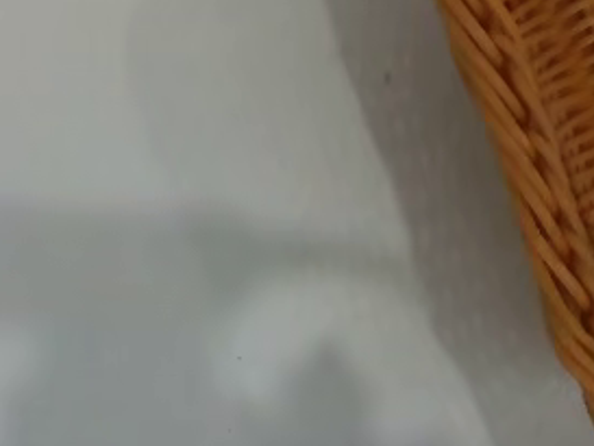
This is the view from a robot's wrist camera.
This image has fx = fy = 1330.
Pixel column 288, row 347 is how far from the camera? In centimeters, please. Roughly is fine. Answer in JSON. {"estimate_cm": 39}
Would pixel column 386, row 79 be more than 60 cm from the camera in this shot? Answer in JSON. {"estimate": false}
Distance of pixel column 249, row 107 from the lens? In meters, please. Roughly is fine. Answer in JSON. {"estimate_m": 0.40}
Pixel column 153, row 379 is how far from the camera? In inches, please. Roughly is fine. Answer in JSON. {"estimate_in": 15}
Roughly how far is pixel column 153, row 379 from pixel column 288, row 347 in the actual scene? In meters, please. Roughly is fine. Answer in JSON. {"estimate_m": 0.04}
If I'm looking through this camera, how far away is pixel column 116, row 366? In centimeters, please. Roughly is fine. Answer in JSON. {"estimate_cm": 39}
